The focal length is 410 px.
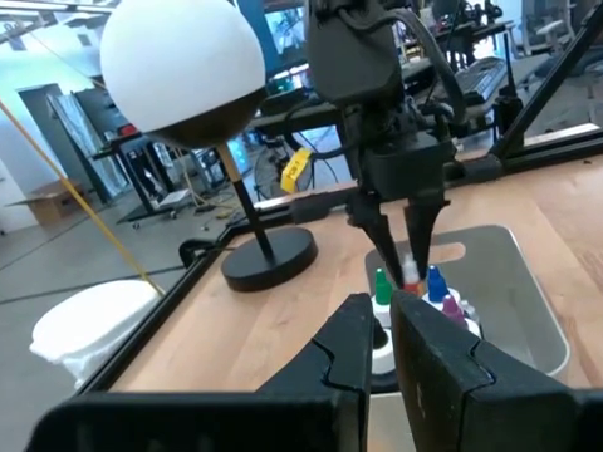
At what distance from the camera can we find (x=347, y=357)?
68mm

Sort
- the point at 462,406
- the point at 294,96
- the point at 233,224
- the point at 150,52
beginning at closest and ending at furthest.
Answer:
the point at 462,406 < the point at 150,52 < the point at 233,224 < the point at 294,96

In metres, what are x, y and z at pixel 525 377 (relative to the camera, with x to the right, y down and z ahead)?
(0.034, 0.023, 0.058)

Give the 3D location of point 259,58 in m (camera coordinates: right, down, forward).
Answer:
(-0.054, -0.220, 0.543)

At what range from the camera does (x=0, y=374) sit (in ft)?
8.13

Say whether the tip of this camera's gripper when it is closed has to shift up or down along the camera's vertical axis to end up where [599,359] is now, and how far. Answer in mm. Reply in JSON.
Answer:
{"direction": "down", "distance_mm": 88}

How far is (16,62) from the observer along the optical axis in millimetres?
4902

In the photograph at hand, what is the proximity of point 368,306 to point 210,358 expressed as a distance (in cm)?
44.2

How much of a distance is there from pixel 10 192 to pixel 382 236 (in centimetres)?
639.8

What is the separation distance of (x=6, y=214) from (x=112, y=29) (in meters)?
6.18

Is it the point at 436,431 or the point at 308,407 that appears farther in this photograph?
the point at 436,431

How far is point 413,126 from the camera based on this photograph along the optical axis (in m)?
0.30

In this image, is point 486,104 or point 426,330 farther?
point 486,104

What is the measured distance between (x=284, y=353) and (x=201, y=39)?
38.0 centimetres

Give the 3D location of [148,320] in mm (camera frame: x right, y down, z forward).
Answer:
(-217, 136, 602)

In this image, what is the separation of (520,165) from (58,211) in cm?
611.3

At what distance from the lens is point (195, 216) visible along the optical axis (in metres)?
4.18

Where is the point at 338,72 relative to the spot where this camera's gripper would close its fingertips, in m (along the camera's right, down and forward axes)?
(0.004, -0.121, 0.157)

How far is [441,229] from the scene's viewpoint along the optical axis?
0.59 meters

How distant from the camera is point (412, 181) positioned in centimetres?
28.5

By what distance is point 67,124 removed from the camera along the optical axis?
492.1 cm

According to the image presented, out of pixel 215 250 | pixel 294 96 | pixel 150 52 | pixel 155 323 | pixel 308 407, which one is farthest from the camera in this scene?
pixel 294 96

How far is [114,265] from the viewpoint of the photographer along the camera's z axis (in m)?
3.59

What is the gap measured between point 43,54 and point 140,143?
63.57 inches

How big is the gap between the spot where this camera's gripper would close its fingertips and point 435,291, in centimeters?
18.8

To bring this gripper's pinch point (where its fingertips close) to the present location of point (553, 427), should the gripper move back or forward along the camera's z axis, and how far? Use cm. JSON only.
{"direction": "back", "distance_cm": 7.1}

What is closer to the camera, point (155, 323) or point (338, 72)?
point (338, 72)
